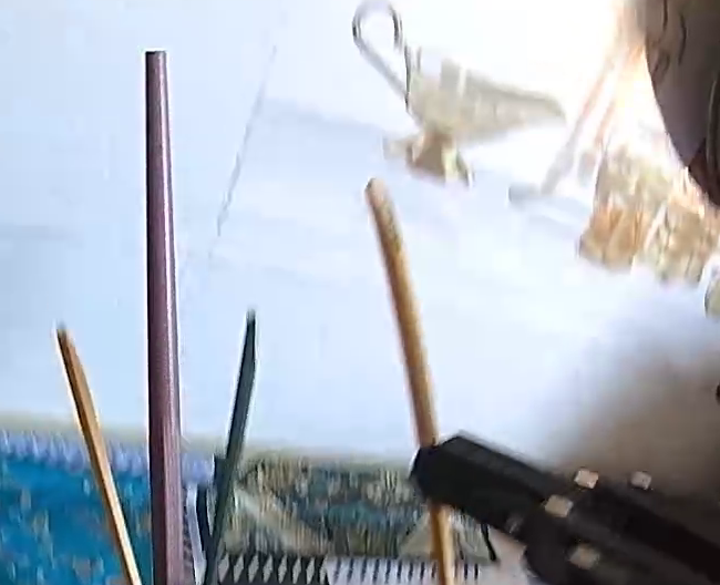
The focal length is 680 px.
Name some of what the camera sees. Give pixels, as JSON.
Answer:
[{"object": "orange chopstick", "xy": [99, 459]}, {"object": "pink chopstick", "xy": [163, 304]}]

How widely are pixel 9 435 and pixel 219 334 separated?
0.477 ft

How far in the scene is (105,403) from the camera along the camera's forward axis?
1.295ft

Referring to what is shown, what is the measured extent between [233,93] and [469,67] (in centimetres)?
12.4

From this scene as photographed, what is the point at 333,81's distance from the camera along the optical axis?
0.33 m

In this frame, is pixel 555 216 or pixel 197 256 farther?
pixel 555 216

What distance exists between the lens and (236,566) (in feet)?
1.34

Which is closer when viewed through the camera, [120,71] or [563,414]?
[120,71]

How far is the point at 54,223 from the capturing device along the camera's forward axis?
328mm

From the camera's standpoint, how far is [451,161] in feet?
1.23

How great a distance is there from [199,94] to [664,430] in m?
0.48

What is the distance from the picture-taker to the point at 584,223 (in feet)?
1.38

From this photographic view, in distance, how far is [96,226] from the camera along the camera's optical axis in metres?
0.34

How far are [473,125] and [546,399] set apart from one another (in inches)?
8.88

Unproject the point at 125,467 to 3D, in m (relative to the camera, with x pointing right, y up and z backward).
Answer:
(-0.145, -0.108, -0.397)

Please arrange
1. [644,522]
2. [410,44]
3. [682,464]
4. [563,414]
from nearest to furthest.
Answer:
1. [644,522]
2. [410,44]
3. [563,414]
4. [682,464]

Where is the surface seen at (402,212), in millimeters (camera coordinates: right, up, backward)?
(25, 45, -384)

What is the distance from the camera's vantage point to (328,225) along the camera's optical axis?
0.38 m
